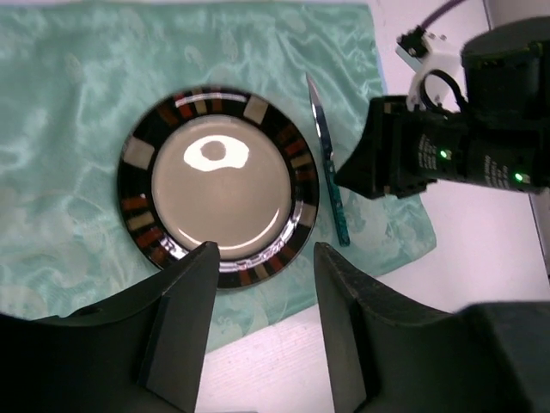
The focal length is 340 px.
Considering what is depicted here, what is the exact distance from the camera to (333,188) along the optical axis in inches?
17.31

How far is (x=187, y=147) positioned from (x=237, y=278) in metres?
0.152

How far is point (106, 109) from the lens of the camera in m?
0.334

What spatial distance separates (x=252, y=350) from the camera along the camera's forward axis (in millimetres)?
385

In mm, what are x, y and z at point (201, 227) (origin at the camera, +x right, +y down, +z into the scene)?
(-82, 18, 364)

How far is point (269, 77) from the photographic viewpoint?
1.360 feet

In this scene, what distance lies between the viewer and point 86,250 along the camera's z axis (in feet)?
1.046

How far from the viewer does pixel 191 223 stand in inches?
14.17

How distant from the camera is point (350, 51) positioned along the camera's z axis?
0.472 meters

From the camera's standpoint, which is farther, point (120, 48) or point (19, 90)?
point (120, 48)

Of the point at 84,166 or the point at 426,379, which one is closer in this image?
the point at 426,379

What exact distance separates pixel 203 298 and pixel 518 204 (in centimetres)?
68.9

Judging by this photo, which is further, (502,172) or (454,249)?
(454,249)

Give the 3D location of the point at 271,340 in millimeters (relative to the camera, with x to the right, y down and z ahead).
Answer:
(-7, 152, 396)

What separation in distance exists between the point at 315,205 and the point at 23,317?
0.310 m

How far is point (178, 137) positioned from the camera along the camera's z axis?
35.9cm

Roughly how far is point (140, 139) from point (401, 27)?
44.0 cm

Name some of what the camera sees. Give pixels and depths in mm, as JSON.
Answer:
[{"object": "plate", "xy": [220, 185], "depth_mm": 377}, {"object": "placemat", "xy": [77, 103], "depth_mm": 325}]
